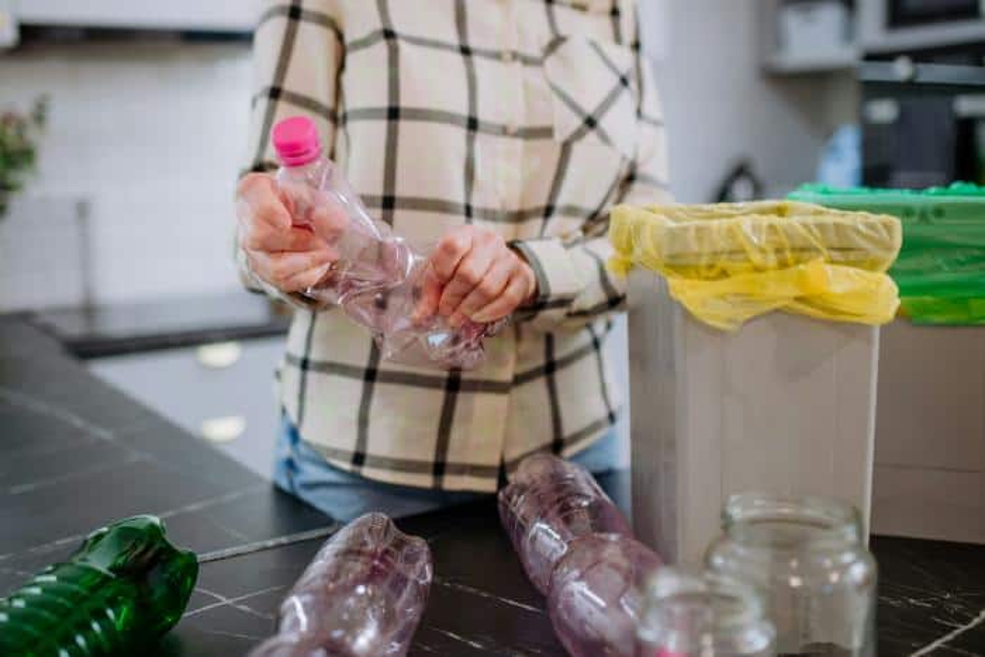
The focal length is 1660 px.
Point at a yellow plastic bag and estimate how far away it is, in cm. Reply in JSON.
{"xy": [764, 260], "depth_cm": 138.8}
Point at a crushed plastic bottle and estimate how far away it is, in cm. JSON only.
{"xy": [369, 260], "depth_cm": 160.6}
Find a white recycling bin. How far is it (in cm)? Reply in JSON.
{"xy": [742, 414], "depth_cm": 142.4}
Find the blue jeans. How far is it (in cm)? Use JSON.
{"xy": [379, 494], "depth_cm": 182.6}
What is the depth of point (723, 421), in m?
1.426
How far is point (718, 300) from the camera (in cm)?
139.2
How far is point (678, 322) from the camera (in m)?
1.413
